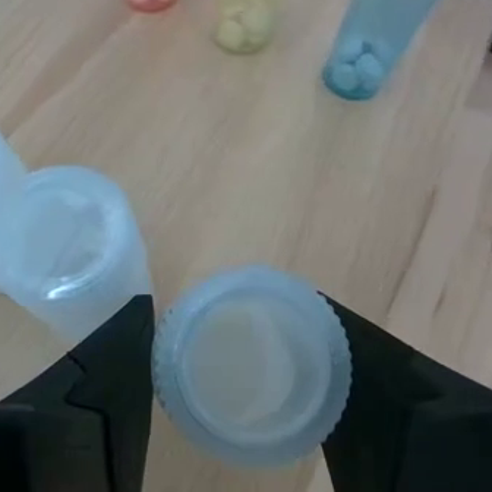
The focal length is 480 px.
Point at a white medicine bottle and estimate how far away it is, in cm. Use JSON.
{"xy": [251, 359], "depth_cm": 7.3}
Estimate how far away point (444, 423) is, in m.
0.053
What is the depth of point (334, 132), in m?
0.170
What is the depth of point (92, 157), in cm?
16.7
